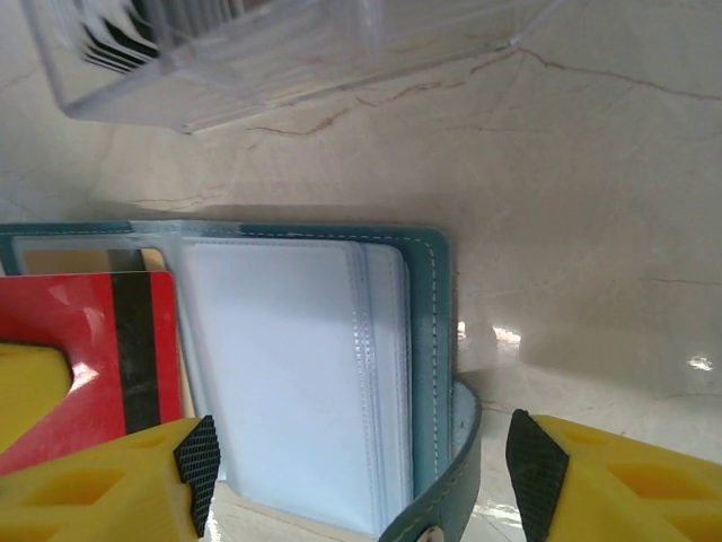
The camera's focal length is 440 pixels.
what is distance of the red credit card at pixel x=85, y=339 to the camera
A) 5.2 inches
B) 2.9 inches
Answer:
A) 5.2 inches
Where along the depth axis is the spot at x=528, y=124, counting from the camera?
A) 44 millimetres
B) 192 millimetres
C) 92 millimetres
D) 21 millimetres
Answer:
C) 92 millimetres
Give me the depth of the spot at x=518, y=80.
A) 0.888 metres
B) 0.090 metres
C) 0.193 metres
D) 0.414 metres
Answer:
B) 0.090 metres
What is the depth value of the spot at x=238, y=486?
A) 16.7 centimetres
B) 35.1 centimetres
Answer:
A) 16.7 centimetres
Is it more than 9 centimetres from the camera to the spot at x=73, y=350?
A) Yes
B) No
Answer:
A) Yes
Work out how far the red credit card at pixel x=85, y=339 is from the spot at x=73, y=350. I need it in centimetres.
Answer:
0.4 centimetres
